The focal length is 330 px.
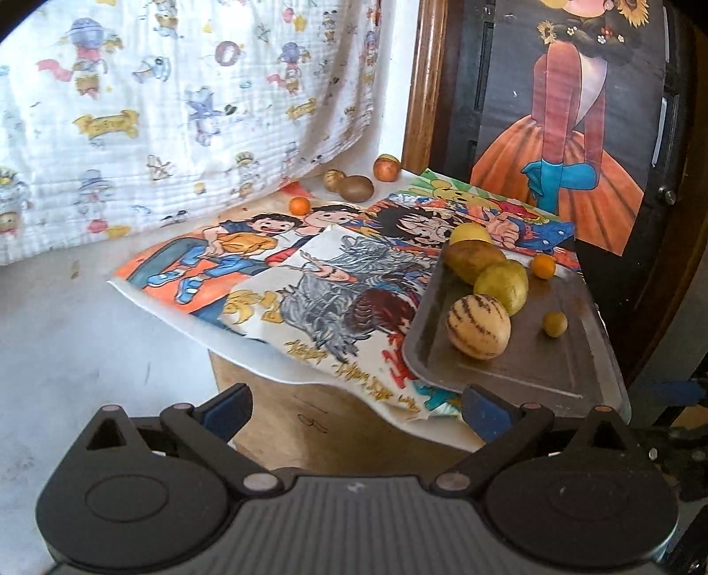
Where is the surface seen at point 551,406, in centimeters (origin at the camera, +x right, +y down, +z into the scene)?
(14.7, 7.5, 21.0)

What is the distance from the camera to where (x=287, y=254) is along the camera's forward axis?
37.4cm

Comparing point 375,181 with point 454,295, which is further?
point 375,181

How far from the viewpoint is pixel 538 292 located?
1.178 ft

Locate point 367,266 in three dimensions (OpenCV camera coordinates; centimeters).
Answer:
(1.2, -4.5, 36.3)

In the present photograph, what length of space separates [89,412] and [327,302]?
34.2 cm

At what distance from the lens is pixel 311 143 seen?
1.698ft

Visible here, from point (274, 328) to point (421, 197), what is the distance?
484mm

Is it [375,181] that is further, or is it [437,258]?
[375,181]

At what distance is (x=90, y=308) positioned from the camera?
0.28 m

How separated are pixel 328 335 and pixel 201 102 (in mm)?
301

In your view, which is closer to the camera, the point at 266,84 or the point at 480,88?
the point at 266,84

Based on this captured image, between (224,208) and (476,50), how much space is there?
2.989 ft

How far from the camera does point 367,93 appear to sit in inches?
23.73

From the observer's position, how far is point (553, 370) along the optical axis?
0.25 metres

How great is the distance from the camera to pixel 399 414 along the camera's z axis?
20.0cm

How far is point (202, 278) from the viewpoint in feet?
0.98

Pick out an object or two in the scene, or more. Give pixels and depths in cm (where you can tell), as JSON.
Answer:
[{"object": "counter", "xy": [66, 335]}, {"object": "tray", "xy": [571, 376], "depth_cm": 24.0}, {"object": "melon", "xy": [478, 326], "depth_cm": 22.8}]
